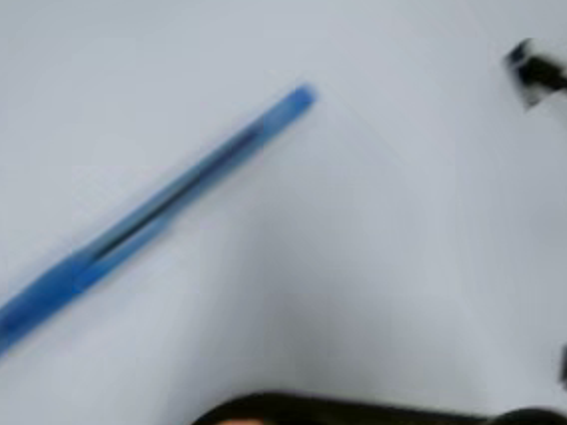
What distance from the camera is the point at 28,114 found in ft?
0.629

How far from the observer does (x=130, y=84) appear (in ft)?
0.696

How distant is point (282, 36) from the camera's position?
0.832ft

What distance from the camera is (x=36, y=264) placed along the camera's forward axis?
7.27 inches

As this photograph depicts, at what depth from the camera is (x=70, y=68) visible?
0.202m

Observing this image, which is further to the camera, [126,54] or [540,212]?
[540,212]

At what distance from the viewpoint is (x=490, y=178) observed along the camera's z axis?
0.325 meters

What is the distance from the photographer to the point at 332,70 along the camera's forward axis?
0.267 metres

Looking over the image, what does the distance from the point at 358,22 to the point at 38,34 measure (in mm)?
131

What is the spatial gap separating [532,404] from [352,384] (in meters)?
0.126

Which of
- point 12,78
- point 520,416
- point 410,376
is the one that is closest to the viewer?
point 520,416

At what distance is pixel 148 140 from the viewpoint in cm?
21.2

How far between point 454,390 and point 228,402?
11.8 centimetres

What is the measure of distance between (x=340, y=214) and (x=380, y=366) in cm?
6.1

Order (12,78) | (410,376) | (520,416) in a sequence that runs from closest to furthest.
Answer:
(520,416)
(12,78)
(410,376)

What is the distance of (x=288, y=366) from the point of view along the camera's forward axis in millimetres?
230

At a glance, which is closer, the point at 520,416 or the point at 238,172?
the point at 520,416

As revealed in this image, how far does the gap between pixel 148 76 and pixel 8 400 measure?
101 mm

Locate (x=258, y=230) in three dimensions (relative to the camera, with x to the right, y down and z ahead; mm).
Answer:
(-8, 6, 231)

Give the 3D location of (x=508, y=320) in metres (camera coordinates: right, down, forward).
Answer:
(0.109, 0.052, 0.319)

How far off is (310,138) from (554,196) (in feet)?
0.580

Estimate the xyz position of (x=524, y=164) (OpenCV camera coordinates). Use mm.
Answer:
(125, -25, 347)
